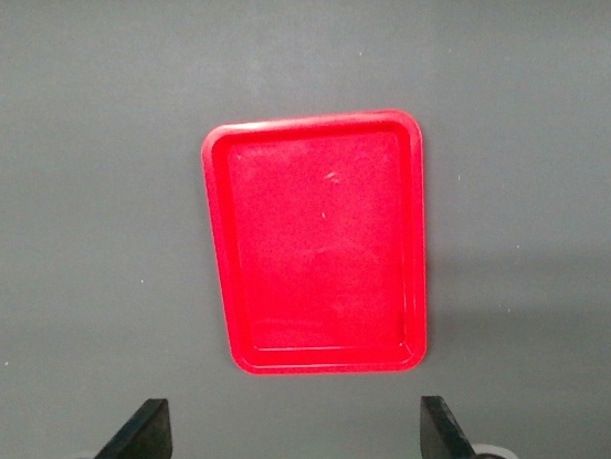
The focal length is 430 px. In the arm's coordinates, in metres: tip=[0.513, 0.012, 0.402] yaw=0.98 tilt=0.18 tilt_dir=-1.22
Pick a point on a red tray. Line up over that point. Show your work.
Red tray: pixel (313, 242)
Going straight down, the gripper lands at: (348, 238)
Offset right in the picture ≈ -0.047 m
Offset up in the picture ≈ -0.006 m
Picture right, in the arm's axes = (cos(yaw), sin(yaw)) = (cos(0.98), sin(0.98)) = (0.557, 0.830)
Picture up, in the arm's axes = (-sin(yaw), cos(yaw)) = (-0.830, 0.557)
Move = offset right × picture right + offset up × picture up = -0.047 × (0.557, 0.830) + (-0.006) × (-0.830, 0.557) = (-0.021, -0.042) m
Target = tip + move = (0.513, 0.012) + (-0.021, -0.042) = (0.492, -0.030) m
Distance to move = √((-0.021)² + (-0.042)²) = 0.047 m
Lined up already (within 0.02 m)? 0.047 ≥ 0.02, so no
